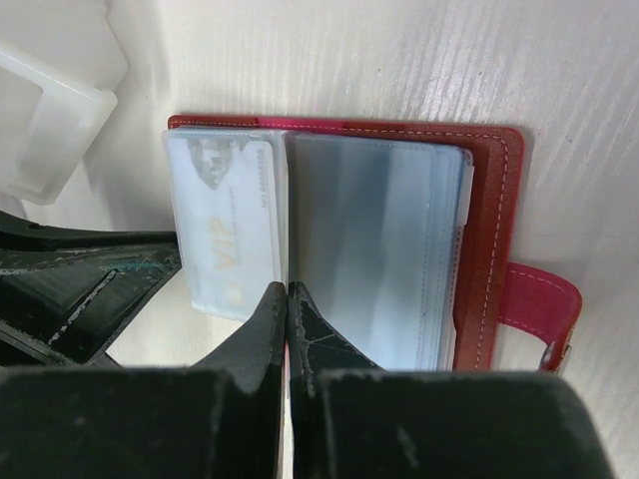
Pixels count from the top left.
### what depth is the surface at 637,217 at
about 11.5 cm

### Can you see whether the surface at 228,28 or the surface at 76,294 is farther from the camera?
the surface at 76,294

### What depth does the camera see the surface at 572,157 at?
about 11.9 cm

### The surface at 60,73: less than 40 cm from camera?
yes

